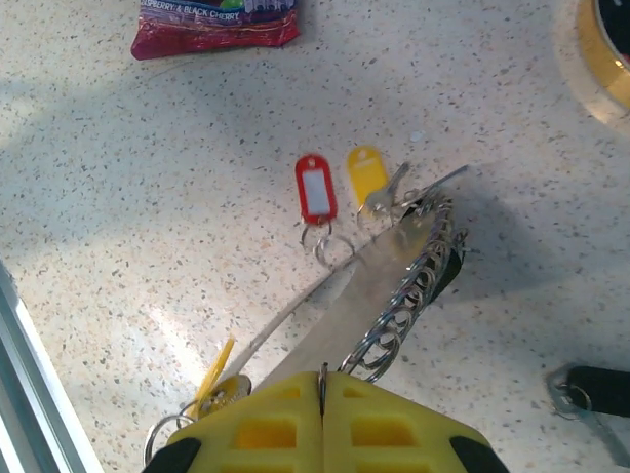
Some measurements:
- nearest to cam (the black-tagged key at x=597, y=394|the point at x=50, y=245): black-tagged key at x=597, y=394
- the point at x=190, y=183 depth from viewpoint (inches): 10.9
- the point at x=445, y=252 z-depth (inches): 5.9
- lens-to-point at x=536, y=467 distance (inches): 8.0
- distance between the point at x=439, y=124 and the black-tagged key at x=597, y=394 (inches): 6.9
- d(the point at x=50, y=245, the point at x=536, y=467) (inches): 13.1
- the point at x=322, y=261 camera distance (inches): 9.8
